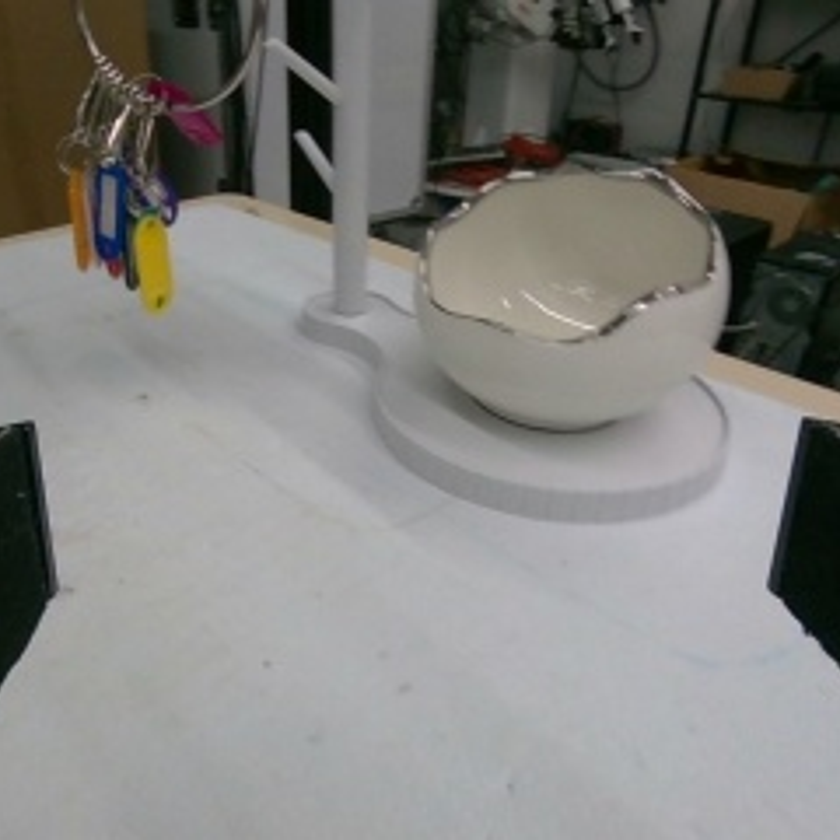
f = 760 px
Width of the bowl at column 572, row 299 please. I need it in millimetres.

Around 126 millimetres.

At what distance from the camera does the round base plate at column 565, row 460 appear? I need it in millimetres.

Around 325 millimetres.

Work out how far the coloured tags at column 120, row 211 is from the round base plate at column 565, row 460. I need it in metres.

Around 0.231 metres.

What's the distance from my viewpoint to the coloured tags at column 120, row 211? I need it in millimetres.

Around 355 millimetres.

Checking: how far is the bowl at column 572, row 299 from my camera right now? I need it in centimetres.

Around 38.5 centimetres.

